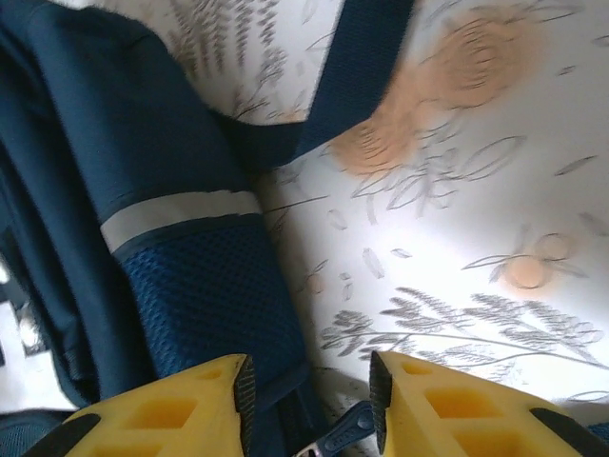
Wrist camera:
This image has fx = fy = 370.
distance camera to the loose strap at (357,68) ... 14 cm
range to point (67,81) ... 15 cm
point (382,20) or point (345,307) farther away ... Point (345,307)
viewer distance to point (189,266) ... 14 cm
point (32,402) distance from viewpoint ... 19 cm
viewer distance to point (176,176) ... 15 cm
